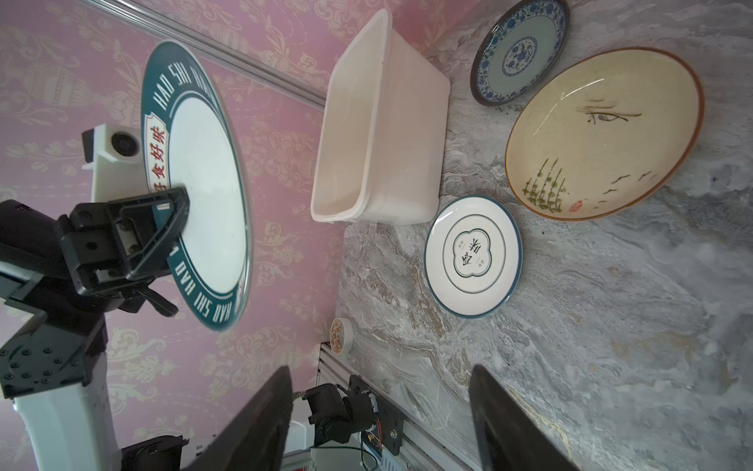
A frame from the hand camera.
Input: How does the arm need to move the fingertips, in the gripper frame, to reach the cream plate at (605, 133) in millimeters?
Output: right by 258 millimetres, up by 47 millimetres, forward by 255 millimetres
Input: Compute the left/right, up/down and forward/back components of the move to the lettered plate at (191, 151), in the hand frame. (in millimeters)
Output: left by 139 millimetres, up by 50 millimetres, forward by 136 millimetres
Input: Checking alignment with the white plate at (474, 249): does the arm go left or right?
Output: right
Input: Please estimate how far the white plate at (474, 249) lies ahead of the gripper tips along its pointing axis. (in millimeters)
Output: 304 millimetres
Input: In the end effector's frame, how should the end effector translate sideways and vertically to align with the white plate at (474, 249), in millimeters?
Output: right by 154 millimetres, down by 125 millimetres
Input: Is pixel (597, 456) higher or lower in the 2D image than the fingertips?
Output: lower
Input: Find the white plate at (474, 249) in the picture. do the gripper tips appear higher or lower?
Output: lower
